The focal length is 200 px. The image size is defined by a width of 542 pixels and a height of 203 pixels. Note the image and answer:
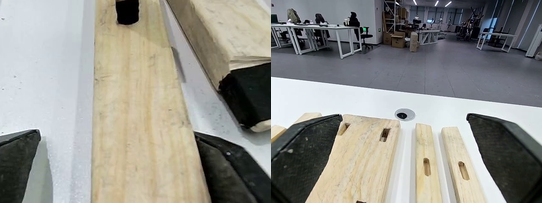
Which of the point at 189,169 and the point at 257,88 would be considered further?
the point at 257,88

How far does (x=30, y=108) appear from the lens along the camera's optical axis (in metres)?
0.110

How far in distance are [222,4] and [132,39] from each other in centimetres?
5.7

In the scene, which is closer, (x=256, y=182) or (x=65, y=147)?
(x=256, y=182)

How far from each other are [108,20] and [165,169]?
8.1 centimetres

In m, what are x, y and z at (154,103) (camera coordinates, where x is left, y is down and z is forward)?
(-0.008, 0.001, 0.084)

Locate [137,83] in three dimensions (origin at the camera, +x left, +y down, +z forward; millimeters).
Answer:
(-1, -8, 90)

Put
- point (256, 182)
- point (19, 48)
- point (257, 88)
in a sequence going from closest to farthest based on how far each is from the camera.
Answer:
1. point (256, 182)
2. point (257, 88)
3. point (19, 48)

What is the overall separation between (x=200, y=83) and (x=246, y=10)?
1.72 inches

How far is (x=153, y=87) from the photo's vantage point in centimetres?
8.8

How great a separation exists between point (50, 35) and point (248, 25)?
0.119 metres

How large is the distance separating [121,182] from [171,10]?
0.429 ft

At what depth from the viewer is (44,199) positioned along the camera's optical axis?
8.3 cm

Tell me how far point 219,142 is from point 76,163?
6.4cm

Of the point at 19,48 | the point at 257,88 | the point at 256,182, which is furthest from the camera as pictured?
the point at 19,48

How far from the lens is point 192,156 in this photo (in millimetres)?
73

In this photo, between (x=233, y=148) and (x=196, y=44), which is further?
(x=196, y=44)

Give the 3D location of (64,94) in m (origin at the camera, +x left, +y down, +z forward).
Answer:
(0.042, -0.004, 0.116)

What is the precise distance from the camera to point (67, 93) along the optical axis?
117 mm

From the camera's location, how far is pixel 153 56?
0.319ft

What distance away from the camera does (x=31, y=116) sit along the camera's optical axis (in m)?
0.107

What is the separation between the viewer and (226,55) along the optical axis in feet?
0.339

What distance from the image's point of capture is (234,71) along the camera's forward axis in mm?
102
